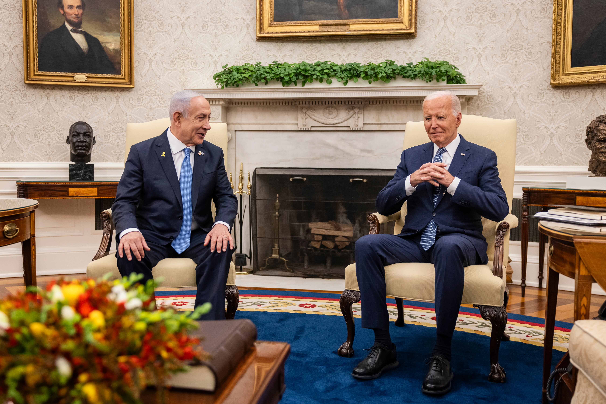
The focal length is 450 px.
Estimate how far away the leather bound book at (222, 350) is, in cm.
107.2
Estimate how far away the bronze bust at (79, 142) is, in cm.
402.3
